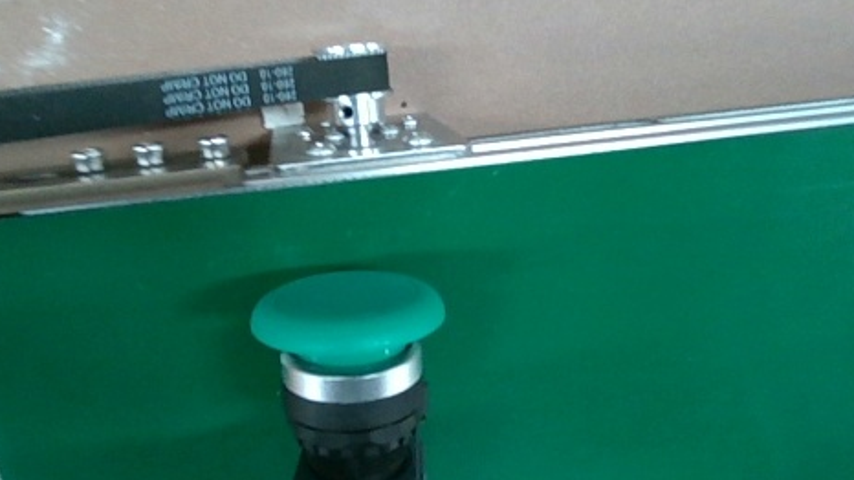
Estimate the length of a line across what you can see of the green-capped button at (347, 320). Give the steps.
Physical size ≈ 3.9 cm
Opposite edges: (251, 320), (444, 320)
Apparent size = 444 - 251 = 193 px
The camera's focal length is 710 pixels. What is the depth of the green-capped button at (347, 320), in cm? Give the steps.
Depth = focal length × physical size / apparent size = 710 × 3.9 / 193 = 14.3 cm
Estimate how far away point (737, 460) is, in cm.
21.6
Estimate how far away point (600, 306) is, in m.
0.191
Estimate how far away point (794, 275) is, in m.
0.199
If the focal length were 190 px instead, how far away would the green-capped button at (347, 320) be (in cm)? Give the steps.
Depth = focal length × physical size / apparent size = 190 × 3.9 / 193 = 3.8 cm
